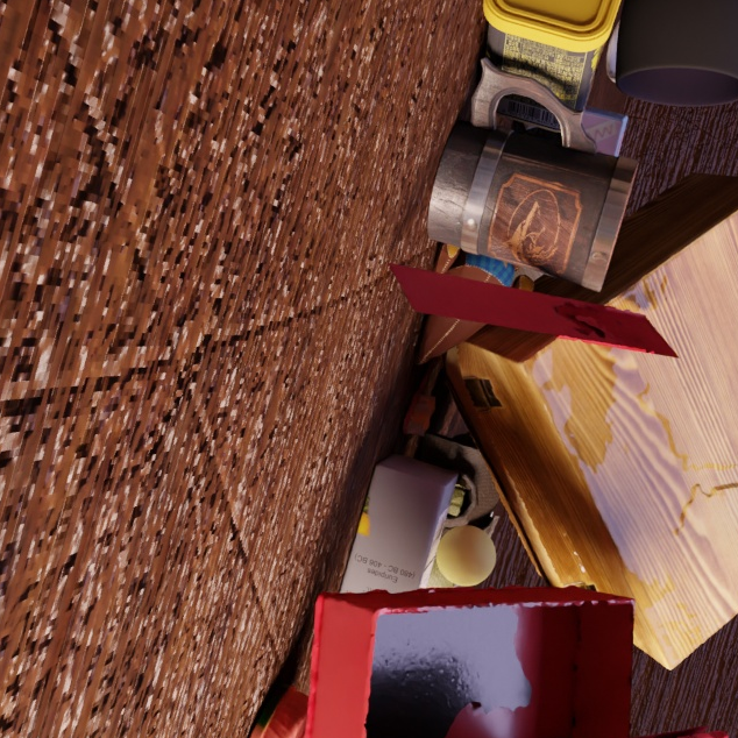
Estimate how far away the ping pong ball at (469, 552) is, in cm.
71.4
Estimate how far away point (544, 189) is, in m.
0.59
